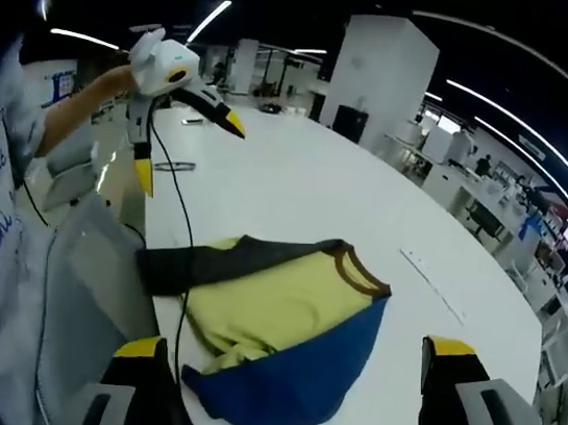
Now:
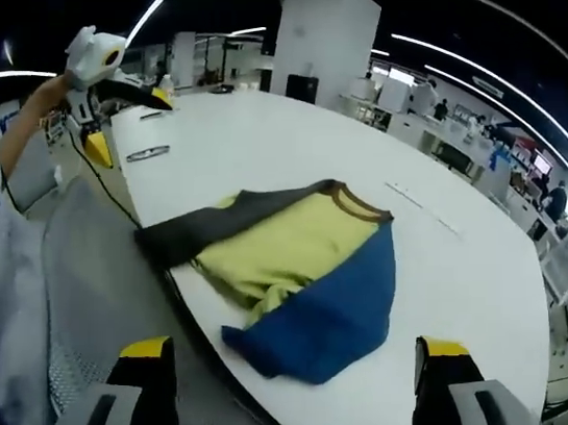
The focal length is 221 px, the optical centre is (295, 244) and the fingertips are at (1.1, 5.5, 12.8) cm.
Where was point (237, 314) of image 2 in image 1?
[202, 357]
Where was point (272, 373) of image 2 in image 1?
[217, 415]
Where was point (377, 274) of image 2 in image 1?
[348, 354]
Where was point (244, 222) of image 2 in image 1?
[237, 269]
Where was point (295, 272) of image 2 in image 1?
[262, 337]
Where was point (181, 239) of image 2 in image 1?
[174, 273]
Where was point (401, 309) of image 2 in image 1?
[362, 392]
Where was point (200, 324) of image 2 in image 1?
[168, 356]
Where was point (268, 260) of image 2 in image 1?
[243, 317]
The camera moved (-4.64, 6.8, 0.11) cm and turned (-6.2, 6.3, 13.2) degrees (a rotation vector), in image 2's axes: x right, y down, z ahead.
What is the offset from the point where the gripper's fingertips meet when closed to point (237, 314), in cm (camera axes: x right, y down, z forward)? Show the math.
Match in image 1: (202, 357)
Lens distortion: too large to triangulate
Depth by eye: about 25.7 cm
Right of the camera: about -7.2 cm
Down from the camera: about 8.7 cm
From the fingertips = (right, down, depth) - fingertips = (-7.2, 8.7, 25.7) - (1.1, 5.5, 12.8) = (-8.3, 3.2, 12.9) cm
Between the fingers? no
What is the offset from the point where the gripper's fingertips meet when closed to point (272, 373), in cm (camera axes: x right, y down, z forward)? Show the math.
Match in image 1: (217, 415)
Lens distortion: too large to triangulate
Depth by eye: about 20.8 cm
Right of the camera: about -2.4 cm
Down from the camera: about 14.0 cm
From the fingertips = (right, down, depth) - fingertips = (-2.4, 14.0, 20.8) - (1.1, 5.5, 12.8) = (-3.5, 8.5, 8.0) cm
Between the fingers? no
